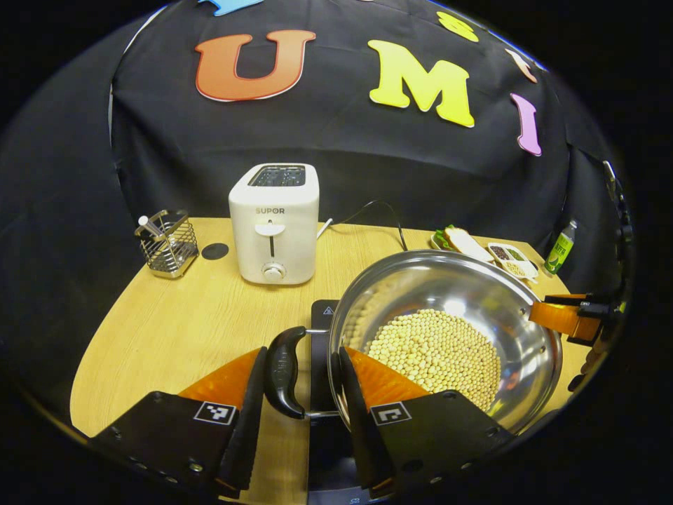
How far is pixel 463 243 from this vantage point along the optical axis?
0.491 metres

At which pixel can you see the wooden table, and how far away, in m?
(184, 329), 0.241 m

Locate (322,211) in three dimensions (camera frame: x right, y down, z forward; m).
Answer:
(-0.039, -0.133, 0.628)

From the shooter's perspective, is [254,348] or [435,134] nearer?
[254,348]

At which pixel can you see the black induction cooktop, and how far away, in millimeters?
(322, 315), 264 millimeters

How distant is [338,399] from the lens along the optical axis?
103mm

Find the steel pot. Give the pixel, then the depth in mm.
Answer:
(479, 308), 247 mm

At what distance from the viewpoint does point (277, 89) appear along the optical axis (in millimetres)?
396

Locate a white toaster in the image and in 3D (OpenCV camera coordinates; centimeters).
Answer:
(275, 224), at (-7.8, -4.1, 27.9)

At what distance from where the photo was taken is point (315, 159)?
1.755ft

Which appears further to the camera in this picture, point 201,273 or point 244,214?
point 201,273

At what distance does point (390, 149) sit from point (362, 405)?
24.61 inches

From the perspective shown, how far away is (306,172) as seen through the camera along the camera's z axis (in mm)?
370

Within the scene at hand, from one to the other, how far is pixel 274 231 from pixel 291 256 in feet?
0.179

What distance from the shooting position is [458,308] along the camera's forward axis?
0.250 meters

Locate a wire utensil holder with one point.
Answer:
(167, 242)

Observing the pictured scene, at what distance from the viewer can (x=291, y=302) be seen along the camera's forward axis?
0.319 m

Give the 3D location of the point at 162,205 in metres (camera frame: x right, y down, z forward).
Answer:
(-0.521, -0.169, 0.515)

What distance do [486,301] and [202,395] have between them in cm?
31.5

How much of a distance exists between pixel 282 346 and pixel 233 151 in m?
0.555

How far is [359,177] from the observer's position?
58.2 cm

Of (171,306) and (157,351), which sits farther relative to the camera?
(171,306)
